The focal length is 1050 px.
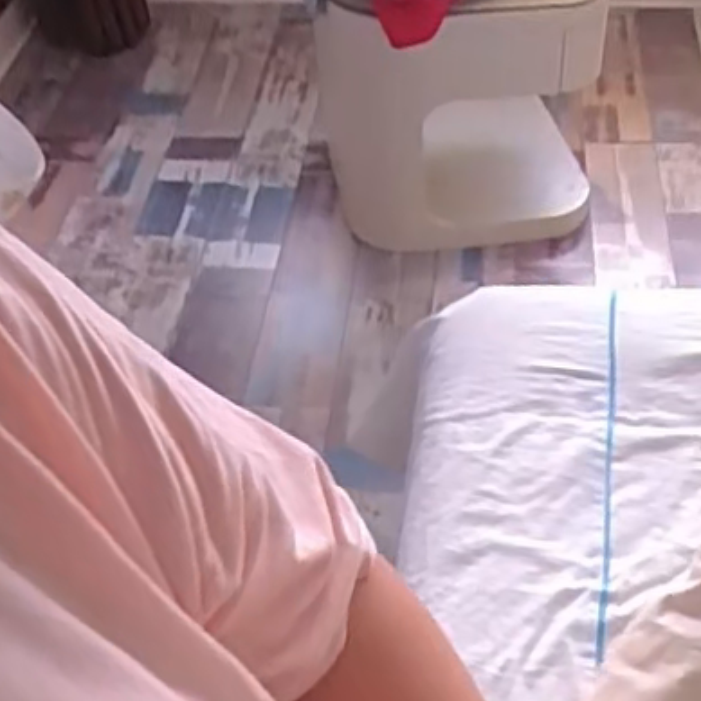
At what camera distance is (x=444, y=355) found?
1.298 meters

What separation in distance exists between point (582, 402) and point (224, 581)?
3.127ft

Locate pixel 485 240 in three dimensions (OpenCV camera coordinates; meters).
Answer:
(0.270, -0.218, 2.074)

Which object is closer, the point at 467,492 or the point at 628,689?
the point at 628,689

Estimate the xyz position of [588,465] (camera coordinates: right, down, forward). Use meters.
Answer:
(0.265, 0.128, 1.144)

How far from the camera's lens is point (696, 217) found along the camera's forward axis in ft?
7.198

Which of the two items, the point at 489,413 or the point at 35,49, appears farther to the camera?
the point at 35,49

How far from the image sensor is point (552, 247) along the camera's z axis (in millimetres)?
2110

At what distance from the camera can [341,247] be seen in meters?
2.278

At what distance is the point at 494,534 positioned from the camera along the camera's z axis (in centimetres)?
109.3

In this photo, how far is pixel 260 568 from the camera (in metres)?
0.326

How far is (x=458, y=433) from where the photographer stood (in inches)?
47.05

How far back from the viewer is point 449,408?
1.224 metres

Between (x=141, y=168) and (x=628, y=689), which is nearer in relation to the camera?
(x=628, y=689)

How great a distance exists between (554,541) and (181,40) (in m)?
2.110

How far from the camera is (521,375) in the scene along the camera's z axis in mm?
1241

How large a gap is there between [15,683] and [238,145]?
228.9 centimetres

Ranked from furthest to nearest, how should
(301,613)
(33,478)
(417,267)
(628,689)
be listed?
(417,267)
(628,689)
(301,613)
(33,478)

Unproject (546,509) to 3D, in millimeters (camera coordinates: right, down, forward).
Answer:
(214, 173, 1123)

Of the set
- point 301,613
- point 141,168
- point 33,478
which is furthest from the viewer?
point 141,168

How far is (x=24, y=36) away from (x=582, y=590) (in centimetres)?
206.5

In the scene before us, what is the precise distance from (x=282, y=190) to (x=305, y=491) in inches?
80.39

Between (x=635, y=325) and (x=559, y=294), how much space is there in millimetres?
123
